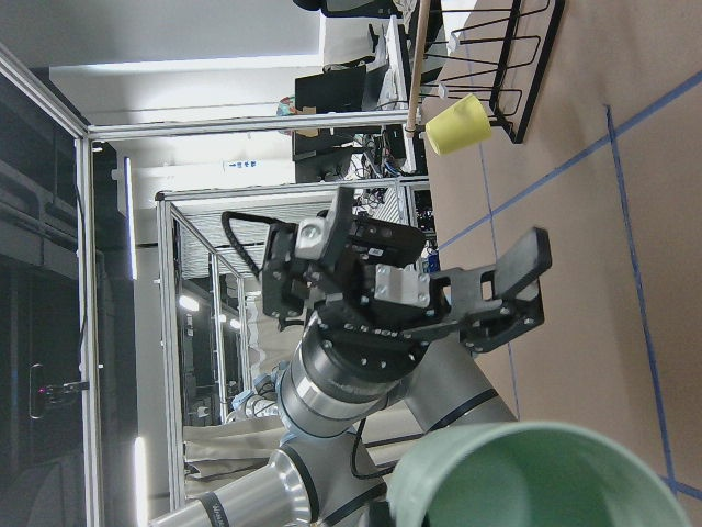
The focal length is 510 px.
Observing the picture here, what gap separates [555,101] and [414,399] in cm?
48.1

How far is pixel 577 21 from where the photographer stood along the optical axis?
2.135 ft

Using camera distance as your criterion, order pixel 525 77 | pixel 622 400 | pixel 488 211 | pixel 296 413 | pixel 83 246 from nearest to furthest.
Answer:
1. pixel 296 413
2. pixel 622 400
3. pixel 525 77
4. pixel 488 211
5. pixel 83 246

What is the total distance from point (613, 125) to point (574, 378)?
0.363m

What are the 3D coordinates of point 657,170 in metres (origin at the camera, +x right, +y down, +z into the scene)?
(0.322, -0.096, 0.533)

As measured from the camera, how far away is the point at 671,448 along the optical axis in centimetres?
55.1

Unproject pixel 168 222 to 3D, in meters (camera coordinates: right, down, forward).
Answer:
(-0.709, -0.152, 1.955)

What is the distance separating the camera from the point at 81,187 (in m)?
1.291

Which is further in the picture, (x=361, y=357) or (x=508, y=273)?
(x=361, y=357)

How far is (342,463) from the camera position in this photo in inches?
21.42

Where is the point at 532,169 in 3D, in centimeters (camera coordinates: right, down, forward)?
(28.7, -14.7, 80.9)

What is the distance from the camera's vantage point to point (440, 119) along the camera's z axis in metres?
0.779

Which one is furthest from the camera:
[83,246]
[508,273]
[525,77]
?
[83,246]

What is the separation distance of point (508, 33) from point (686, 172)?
1.451 ft

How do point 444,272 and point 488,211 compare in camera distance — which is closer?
point 444,272

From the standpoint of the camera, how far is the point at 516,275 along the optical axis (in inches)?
12.54

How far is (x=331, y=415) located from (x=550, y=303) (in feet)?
1.676

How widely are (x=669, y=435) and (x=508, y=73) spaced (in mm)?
598

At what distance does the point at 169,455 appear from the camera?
174.3cm

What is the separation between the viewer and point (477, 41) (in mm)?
921

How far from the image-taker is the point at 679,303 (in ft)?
1.705

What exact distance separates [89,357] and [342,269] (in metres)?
1.125

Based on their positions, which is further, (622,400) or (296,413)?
(622,400)
